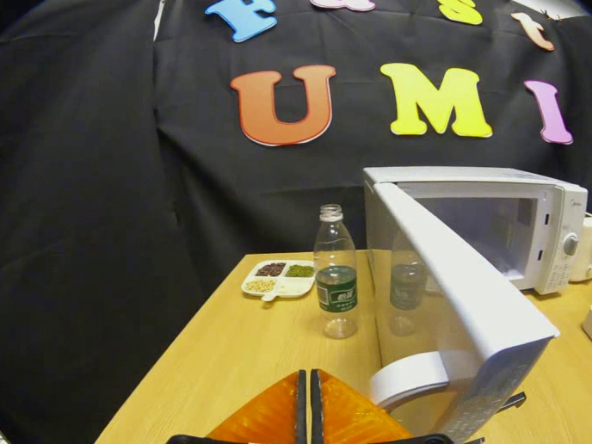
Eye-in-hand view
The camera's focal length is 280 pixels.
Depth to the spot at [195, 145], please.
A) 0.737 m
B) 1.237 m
A)
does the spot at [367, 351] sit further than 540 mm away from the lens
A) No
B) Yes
A)
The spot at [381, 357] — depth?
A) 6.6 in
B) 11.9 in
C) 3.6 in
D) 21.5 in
B)
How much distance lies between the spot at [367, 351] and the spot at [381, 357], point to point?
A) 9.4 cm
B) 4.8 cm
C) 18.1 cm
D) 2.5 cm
D)
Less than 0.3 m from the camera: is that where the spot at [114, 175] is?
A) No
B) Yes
A)
